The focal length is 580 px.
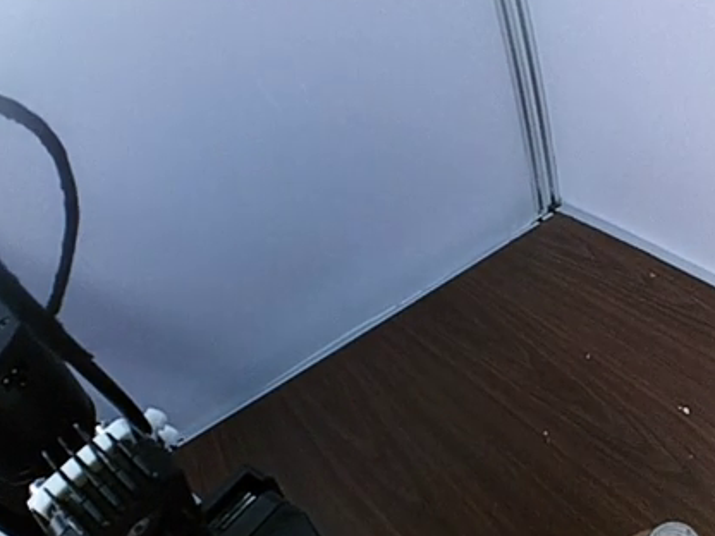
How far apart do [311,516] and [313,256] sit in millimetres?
316

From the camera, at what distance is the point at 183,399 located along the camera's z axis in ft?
2.272

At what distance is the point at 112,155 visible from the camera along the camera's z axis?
559 mm

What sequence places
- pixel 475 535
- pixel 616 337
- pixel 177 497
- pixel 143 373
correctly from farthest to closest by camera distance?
pixel 143 373, pixel 616 337, pixel 475 535, pixel 177 497

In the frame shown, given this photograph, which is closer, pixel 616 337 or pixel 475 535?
pixel 475 535

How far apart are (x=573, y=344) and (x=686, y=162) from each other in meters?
0.252

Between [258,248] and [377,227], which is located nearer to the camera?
[258,248]

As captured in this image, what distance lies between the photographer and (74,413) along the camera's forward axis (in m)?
0.204

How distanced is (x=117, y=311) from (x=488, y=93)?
1.793 ft

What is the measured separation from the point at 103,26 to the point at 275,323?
405 millimetres

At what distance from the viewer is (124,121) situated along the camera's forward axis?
0.553 m

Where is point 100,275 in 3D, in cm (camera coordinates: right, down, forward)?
(-27.9, 0.6, 59.3)

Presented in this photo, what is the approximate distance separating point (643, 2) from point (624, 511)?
0.515 metres

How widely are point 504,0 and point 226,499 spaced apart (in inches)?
28.10

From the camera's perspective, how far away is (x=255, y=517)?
0.175 metres

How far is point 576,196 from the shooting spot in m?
0.807

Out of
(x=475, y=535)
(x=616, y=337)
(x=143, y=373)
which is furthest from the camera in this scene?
(x=143, y=373)

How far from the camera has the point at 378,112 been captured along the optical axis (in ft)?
2.265

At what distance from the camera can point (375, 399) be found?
0.632 m

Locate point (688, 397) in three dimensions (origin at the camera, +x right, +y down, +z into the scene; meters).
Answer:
(0.322, 0.124, 0.496)

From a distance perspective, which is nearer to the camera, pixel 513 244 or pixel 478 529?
pixel 478 529

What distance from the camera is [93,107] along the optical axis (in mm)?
533

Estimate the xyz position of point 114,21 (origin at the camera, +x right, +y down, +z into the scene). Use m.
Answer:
(-0.241, -0.245, 0.510)
